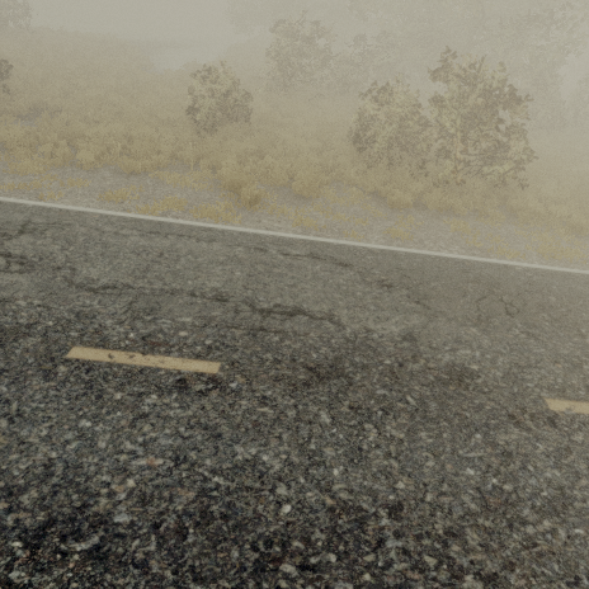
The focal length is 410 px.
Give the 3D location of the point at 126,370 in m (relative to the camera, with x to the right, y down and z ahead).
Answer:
(-1.91, 0.85, 5.01)

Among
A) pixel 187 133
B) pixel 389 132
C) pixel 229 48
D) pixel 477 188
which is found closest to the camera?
pixel 477 188

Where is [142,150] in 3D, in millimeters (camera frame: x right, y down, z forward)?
(-3800, -3699, 10513)

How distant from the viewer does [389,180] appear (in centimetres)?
1120

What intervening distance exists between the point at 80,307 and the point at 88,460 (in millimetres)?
2335

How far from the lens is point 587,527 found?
3.80 metres

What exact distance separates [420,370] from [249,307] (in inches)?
100

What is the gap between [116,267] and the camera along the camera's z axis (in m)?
6.63

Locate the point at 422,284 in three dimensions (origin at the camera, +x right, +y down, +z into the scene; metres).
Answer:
(2.23, -0.18, 6.84)

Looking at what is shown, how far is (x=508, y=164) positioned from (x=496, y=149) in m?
0.52

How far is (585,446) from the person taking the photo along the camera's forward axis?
4461 millimetres

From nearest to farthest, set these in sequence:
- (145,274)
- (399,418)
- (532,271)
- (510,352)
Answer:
1. (399,418)
2. (510,352)
3. (145,274)
4. (532,271)

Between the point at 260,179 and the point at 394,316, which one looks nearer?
the point at 394,316

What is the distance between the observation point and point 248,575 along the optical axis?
350cm

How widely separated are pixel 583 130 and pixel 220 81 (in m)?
16.4

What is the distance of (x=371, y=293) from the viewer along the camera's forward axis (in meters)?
6.51

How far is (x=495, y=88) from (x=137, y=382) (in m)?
10.3

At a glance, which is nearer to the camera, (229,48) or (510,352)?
(510,352)

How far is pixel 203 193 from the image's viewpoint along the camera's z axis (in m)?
9.56

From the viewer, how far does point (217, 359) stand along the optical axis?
5.20 meters

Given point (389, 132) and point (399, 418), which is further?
point (389, 132)

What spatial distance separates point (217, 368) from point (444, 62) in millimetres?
9555

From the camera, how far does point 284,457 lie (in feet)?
13.9
